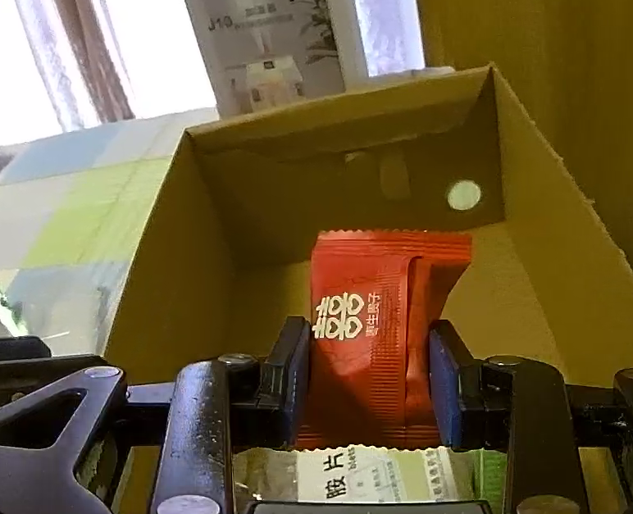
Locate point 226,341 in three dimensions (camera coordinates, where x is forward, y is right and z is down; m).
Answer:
(0.402, -0.059, 0.056)

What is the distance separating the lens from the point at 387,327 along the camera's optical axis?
14.1 centimetres

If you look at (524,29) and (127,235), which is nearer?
(127,235)

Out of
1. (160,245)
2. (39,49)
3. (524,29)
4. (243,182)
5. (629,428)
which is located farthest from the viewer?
(39,49)

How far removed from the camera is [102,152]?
2.272 ft

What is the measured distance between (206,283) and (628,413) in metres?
0.325

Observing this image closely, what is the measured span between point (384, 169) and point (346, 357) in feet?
0.930

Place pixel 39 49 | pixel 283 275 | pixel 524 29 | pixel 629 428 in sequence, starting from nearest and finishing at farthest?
pixel 629 428 → pixel 283 275 → pixel 524 29 → pixel 39 49

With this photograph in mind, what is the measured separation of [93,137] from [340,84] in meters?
0.362

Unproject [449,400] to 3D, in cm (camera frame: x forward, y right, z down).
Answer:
(10.8, 2.4, 2.6)

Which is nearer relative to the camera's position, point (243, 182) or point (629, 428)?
point (629, 428)

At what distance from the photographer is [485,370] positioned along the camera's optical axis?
0.349ft

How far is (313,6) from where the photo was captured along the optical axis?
49.0 centimetres

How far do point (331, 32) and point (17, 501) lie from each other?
50.0 cm

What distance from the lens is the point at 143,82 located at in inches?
59.84

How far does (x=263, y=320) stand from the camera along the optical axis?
0.422 m

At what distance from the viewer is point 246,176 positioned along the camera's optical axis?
41.2cm

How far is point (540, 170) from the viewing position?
304 mm

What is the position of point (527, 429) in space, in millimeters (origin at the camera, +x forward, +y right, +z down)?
(77, 28, 24)

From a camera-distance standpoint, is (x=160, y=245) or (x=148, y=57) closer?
(x=160, y=245)

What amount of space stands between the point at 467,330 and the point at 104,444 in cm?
32.2

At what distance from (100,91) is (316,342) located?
61.47 inches

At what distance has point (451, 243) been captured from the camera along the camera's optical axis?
15.0 centimetres
